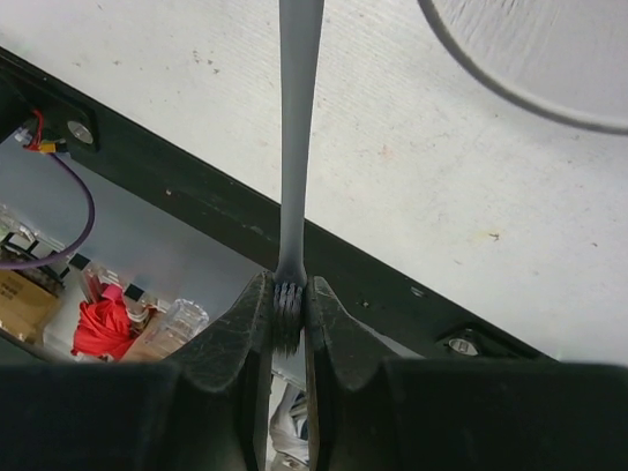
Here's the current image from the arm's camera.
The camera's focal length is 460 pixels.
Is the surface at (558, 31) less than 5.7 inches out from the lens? yes
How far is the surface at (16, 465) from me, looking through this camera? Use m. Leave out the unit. 0.028
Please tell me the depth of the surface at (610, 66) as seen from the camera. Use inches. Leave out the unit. 3.6
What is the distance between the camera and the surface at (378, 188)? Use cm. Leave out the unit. 34.5
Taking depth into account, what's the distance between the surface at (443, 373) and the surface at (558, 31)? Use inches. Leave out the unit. 3.5
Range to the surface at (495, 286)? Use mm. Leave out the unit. 379
